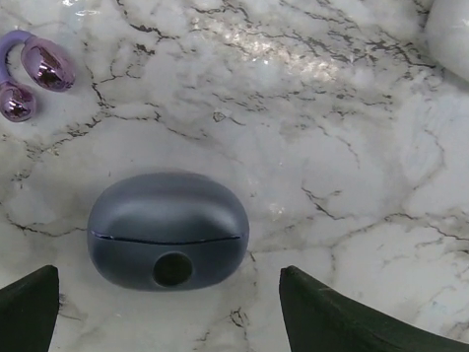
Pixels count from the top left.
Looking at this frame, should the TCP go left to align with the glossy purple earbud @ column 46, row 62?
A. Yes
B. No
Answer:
A.
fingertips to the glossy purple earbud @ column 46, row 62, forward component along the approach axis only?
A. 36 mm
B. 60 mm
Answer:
A.
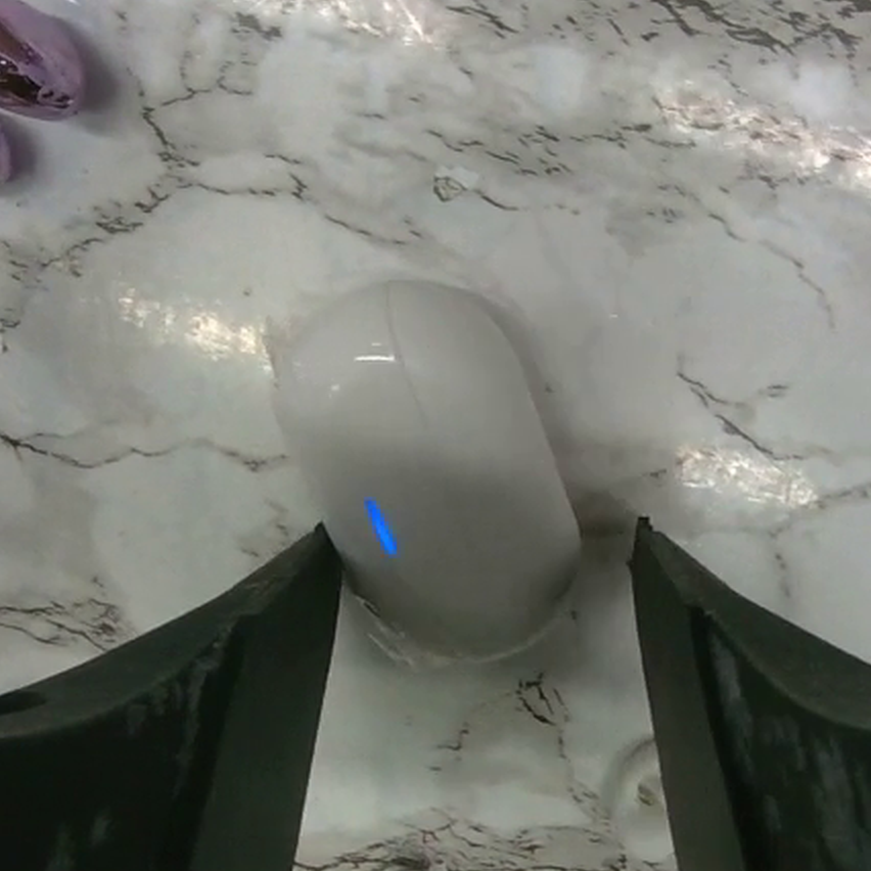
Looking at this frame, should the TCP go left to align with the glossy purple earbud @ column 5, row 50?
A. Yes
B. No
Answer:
A.
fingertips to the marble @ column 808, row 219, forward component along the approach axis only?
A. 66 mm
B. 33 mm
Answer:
B.
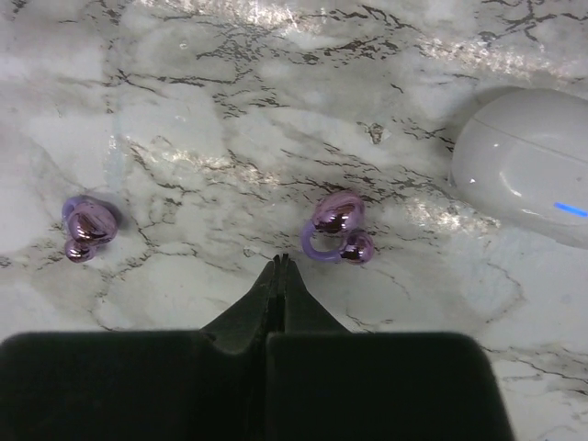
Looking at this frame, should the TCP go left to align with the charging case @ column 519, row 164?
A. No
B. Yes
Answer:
A.
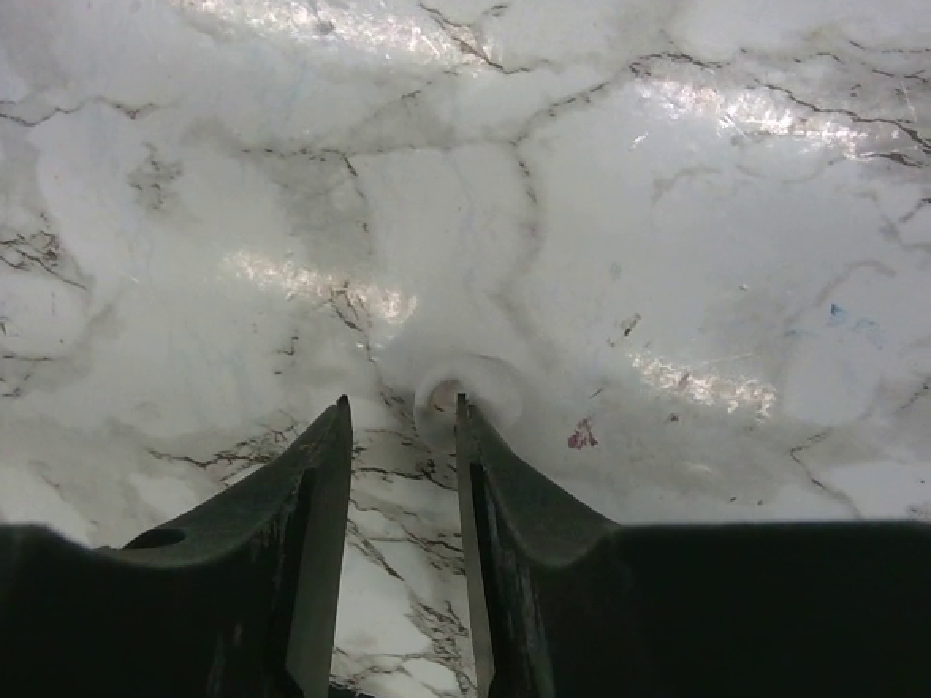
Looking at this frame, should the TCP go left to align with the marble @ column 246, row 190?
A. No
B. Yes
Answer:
B.
